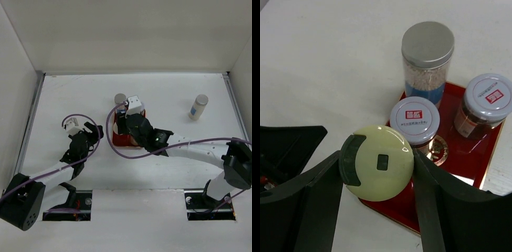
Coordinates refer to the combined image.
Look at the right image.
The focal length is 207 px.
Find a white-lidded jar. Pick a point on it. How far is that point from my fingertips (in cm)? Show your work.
Where the fingertips would meet: at (377, 154), depth: about 14.9 cm
White-lidded jar: at (414, 119), depth: about 25.3 cm
Ahead = object depth - fingertip depth = 25.3 - 14.9 = 10.4 cm
Right of the fingertips: about 4.1 cm
Down from the fingertips: about -2.9 cm
Total distance = sqrt(ahead^2 + right^2 + down^2) = sqrt(10.4^2 + 4.1^2 + (-2.9)^2) = 11.5 cm
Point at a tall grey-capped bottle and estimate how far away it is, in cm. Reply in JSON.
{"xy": [427, 44], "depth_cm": 22.3}
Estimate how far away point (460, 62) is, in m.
0.39
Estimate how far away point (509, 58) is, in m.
0.38
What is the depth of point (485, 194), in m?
0.07
